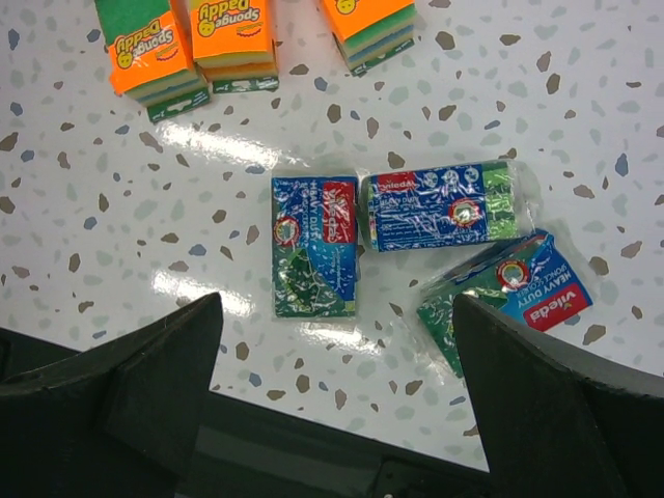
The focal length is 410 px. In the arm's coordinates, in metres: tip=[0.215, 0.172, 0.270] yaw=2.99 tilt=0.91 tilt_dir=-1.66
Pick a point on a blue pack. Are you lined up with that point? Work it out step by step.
Blue pack: pixel (314, 225)
Going straight down, the gripper lands at: (357, 283)
Error right in the picture ~ -0.035 m
Error up in the picture ~ 0.048 m
Picture right, in the arm's axes = (cos(yaw), sin(yaw)) = (cos(2.99), sin(2.99)) = (-0.989, 0.151)
Picture up, in the arm's axes = (-sin(yaw), cos(yaw)) = (-0.151, -0.989)
Move = error right * picture right + error up * picture up = -0.035 * (-0.989, 0.151) + 0.048 * (-0.151, -0.989) = (0.027, -0.053) m
Goal = tip + move = (0.215, 0.172) + (0.027, -0.053) = (0.242, 0.119) m
Distance to move = sqrt(0.027**2 + (-0.053)**2) = 0.059 m
Lined up (within 0.02 m)? 0.059 >= 0.02, so no
